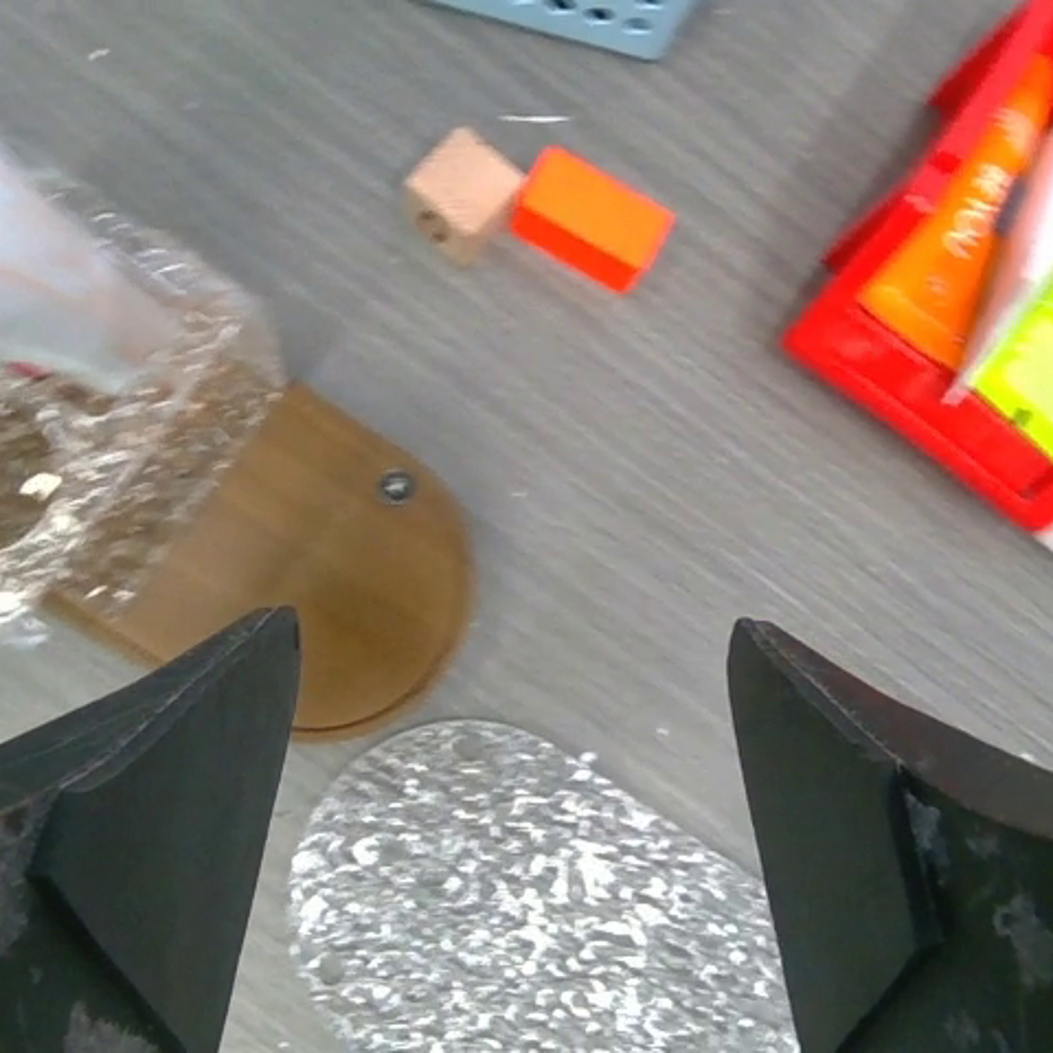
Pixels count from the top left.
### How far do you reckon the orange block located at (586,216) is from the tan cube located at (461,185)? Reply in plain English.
4.5 centimeters or so.

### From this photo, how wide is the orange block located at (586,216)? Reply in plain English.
Somewhere near 3.5 centimeters.

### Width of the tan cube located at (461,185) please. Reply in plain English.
Looks like 3.4 centimeters.

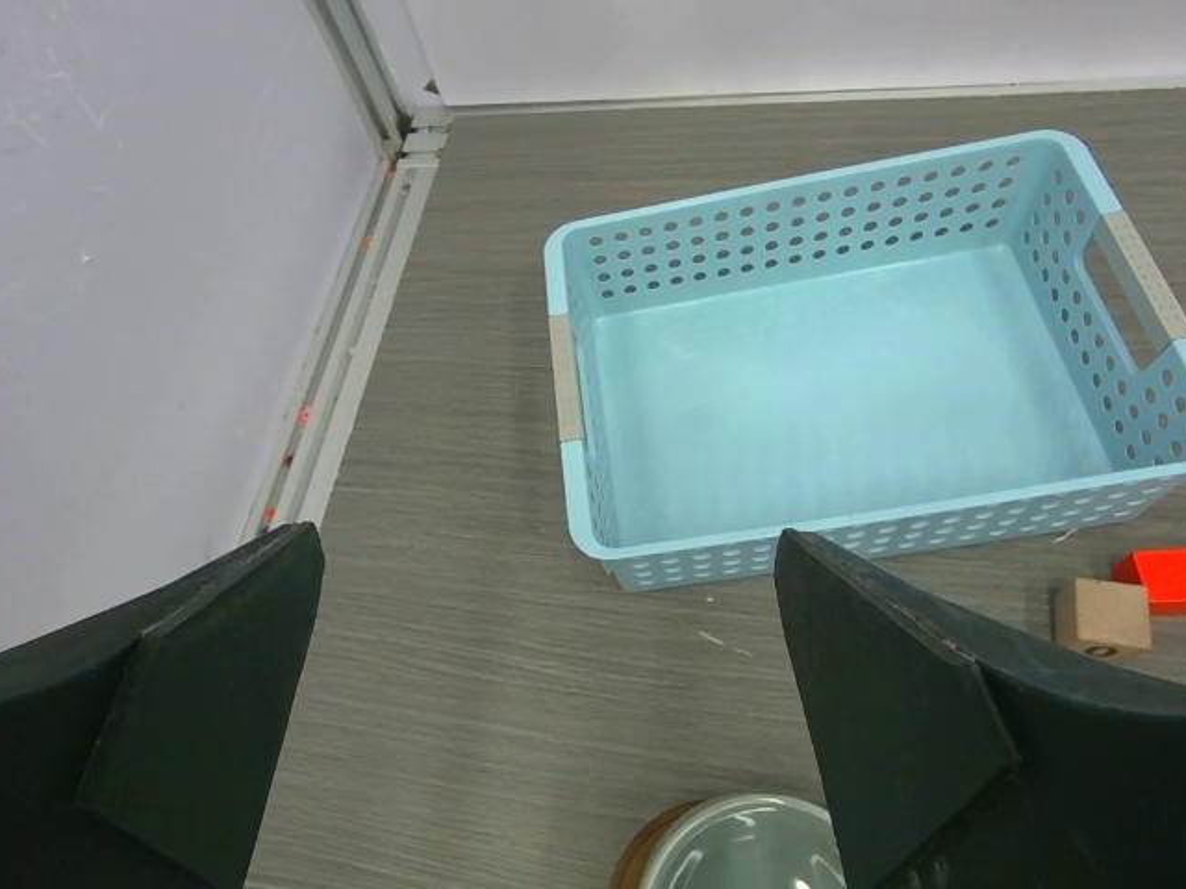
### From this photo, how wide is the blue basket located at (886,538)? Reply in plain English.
Somewhere near 29.8 centimeters.

